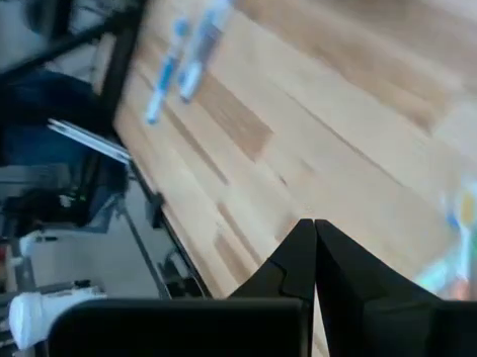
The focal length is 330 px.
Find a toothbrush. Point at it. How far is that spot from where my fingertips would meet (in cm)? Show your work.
Where the fingertips would meet: pixel (314, 232), depth ~ 10.9 cm
Toothbrush: pixel (171, 63), depth ~ 51.4 cm
Ahead = object depth - fingertip depth = 51.4 - 10.9 = 40.5 cm
Right of the fingertips ~ -18.5 cm
Down from the fingertips ~ -19.6 cm
Distance = sqrt(ahead**2 + right**2 + down**2) = sqrt(40.5**2 + (-18.5)**2 + (-19.6)**2) = 48.6 cm
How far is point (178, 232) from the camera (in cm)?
49.3
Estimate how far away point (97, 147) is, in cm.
61.6
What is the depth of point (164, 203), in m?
0.526
